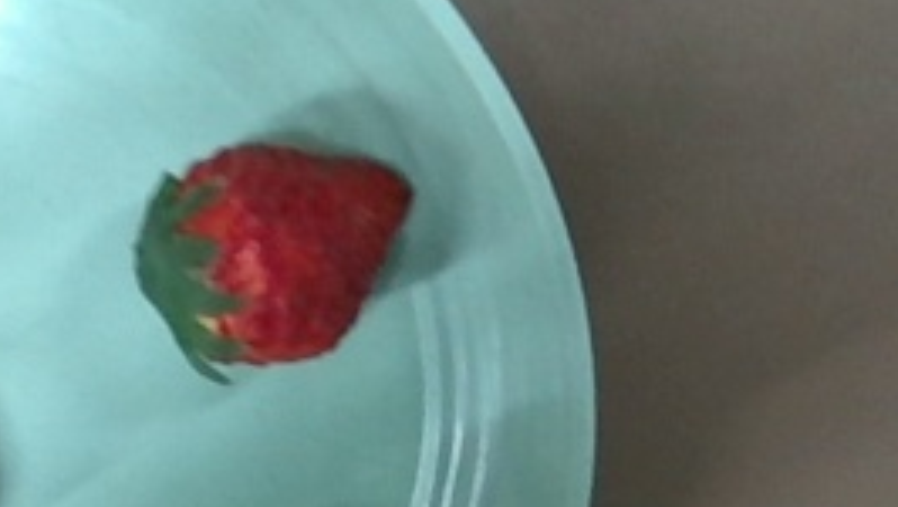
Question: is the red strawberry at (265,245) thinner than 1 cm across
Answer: nope

